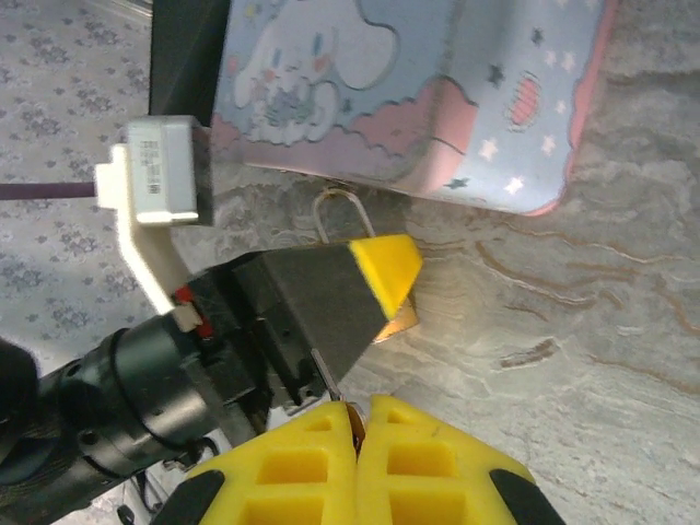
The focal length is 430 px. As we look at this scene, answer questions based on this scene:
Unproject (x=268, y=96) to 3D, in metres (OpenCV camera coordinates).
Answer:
(-0.035, -0.071, 0.181)

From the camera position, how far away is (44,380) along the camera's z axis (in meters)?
0.171

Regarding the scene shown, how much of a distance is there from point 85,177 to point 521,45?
0.729 m

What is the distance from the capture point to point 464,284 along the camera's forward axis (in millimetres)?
183

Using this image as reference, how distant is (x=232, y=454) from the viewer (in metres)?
0.069

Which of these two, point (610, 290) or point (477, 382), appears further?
point (477, 382)

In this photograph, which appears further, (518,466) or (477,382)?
(477,382)

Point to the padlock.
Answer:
(399, 322)

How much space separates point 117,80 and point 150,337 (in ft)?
2.312

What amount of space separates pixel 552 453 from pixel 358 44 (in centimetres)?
15.0

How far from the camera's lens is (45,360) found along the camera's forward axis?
0.624 metres

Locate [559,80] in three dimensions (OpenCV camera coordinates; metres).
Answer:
(0.065, -0.057, 0.133)

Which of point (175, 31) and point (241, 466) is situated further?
point (175, 31)

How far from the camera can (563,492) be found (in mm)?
142

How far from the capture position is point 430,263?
0.200m

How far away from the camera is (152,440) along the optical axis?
0.166 meters

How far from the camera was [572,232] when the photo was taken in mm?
148

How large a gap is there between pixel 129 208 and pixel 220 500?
128 millimetres
